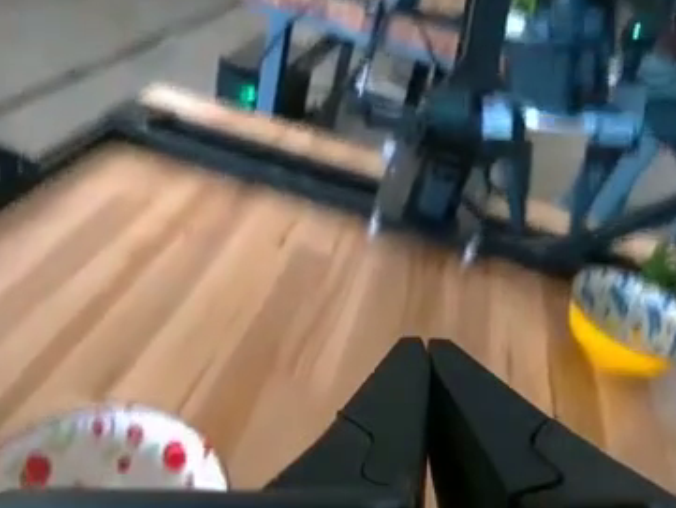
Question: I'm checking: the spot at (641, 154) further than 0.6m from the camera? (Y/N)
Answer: N

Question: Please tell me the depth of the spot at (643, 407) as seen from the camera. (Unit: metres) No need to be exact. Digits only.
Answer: 0.51

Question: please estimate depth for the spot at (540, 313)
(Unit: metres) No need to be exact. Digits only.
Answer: 0.59

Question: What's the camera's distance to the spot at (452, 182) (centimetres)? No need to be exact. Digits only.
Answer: 64

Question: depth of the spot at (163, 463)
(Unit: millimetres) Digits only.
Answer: 335

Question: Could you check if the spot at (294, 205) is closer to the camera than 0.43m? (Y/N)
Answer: N

